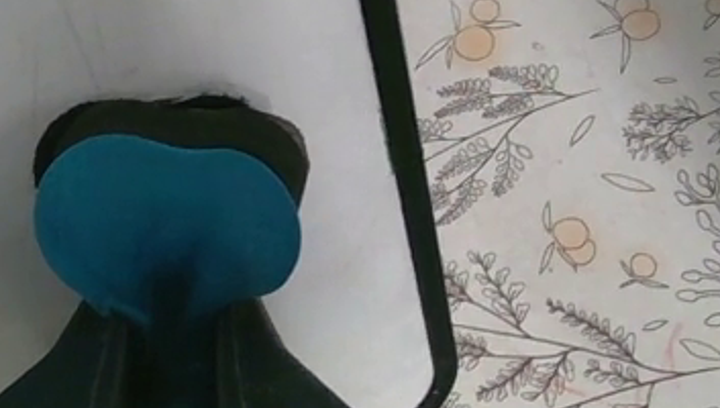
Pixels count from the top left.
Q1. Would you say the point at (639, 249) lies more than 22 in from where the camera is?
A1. No.

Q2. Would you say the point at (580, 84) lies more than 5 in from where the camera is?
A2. Yes.

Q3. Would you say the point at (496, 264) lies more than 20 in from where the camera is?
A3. No.

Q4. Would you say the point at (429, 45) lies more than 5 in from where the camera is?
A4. Yes.

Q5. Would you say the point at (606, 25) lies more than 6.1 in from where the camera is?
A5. Yes.

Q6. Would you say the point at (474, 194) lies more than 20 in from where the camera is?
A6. No.

